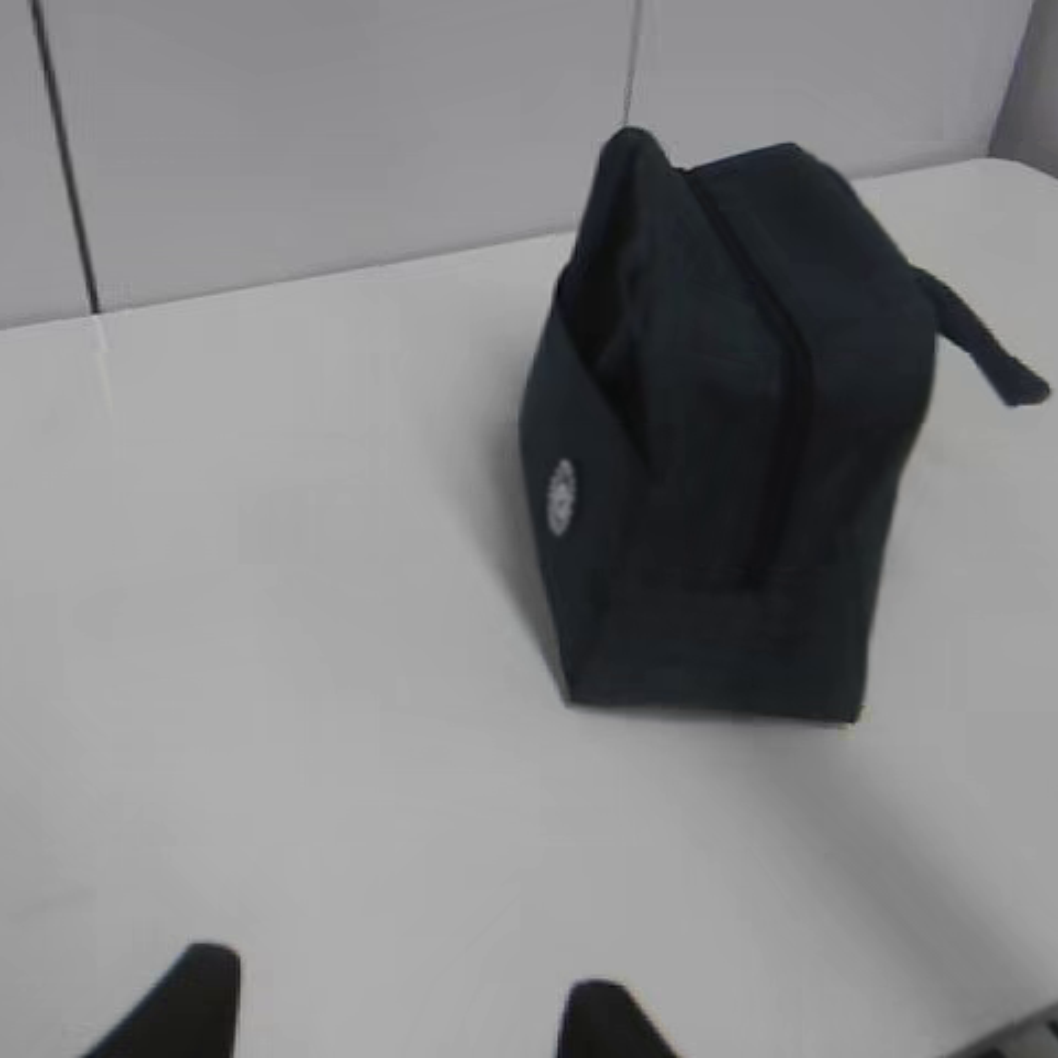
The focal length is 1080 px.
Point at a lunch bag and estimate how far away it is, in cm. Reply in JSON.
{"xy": [719, 444], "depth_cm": 34.0}
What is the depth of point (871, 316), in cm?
33.9
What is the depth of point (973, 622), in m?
0.445
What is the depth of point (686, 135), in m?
0.717
